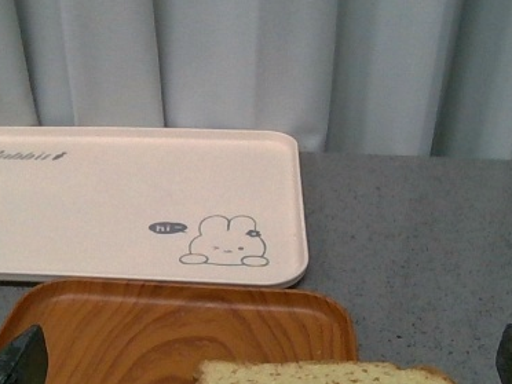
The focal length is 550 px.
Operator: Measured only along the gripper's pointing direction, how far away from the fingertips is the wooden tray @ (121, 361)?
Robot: 17.4 cm or so.
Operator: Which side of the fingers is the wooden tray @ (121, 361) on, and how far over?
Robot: Roughly 6.8 cm left.
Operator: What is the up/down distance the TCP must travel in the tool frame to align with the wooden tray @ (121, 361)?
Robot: Target offset 18.0 cm down.
